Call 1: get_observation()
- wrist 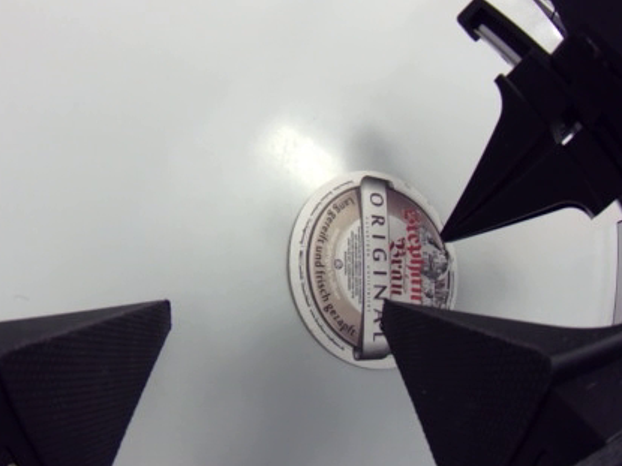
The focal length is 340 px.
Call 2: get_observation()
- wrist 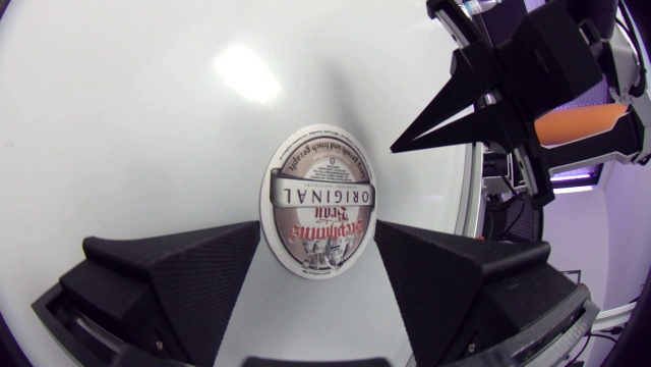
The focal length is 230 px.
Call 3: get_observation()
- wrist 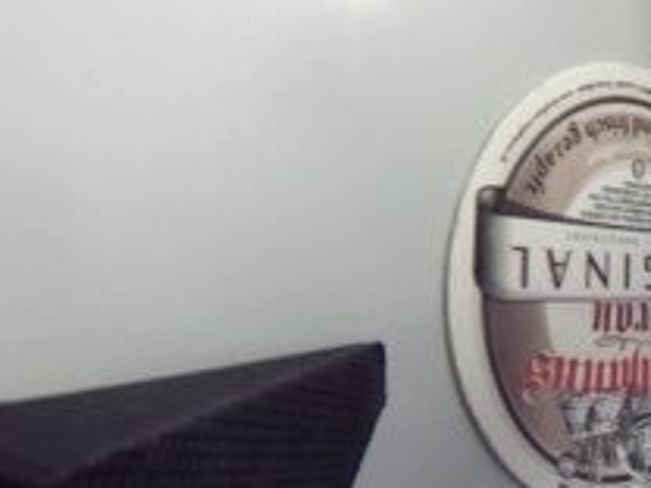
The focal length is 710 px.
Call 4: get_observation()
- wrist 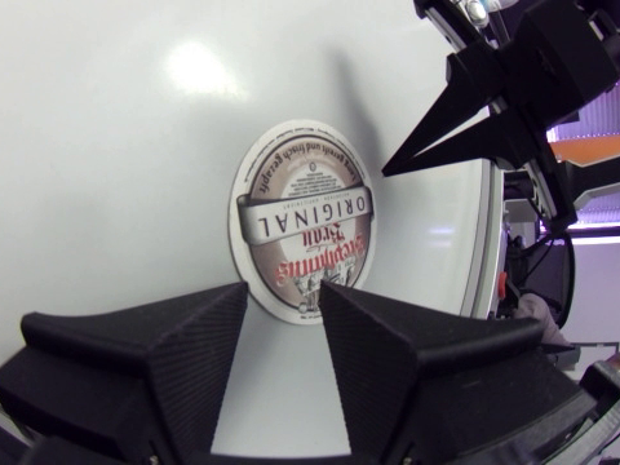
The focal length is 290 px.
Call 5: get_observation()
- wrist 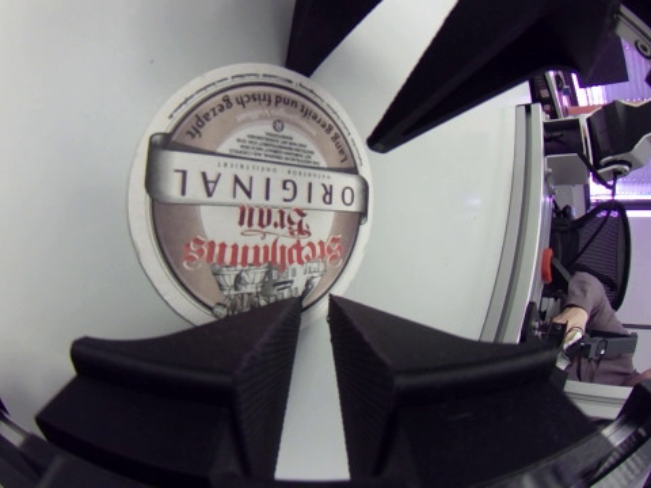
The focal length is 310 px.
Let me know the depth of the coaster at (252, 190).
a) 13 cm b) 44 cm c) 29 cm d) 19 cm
a
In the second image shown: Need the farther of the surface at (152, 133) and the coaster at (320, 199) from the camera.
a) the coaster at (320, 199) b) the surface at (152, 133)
a
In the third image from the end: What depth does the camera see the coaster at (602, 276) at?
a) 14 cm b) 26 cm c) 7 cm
a
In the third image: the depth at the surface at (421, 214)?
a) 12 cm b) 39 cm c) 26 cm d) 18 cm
a
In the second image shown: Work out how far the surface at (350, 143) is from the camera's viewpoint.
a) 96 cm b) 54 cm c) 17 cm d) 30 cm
c
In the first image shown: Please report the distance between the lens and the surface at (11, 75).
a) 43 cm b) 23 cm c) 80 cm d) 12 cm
d
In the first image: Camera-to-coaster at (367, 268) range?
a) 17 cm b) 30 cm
a
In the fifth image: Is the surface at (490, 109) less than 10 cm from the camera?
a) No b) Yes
a
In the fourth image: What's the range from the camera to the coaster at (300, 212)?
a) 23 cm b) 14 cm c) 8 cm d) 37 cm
b
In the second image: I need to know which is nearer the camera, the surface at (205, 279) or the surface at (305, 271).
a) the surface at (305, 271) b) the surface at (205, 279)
b
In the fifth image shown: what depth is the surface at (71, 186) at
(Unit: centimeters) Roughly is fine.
7 cm
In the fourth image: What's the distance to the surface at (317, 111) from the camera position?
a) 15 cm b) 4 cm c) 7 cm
a
